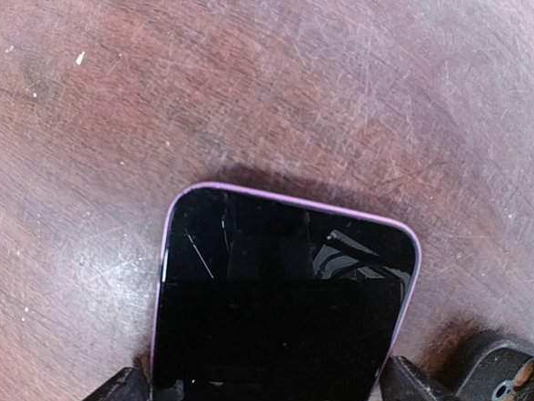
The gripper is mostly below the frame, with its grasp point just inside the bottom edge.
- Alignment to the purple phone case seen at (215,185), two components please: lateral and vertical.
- Left by 0.5 inches; up by 2.4 inches.
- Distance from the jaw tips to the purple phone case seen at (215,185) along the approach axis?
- 0.7 inches.
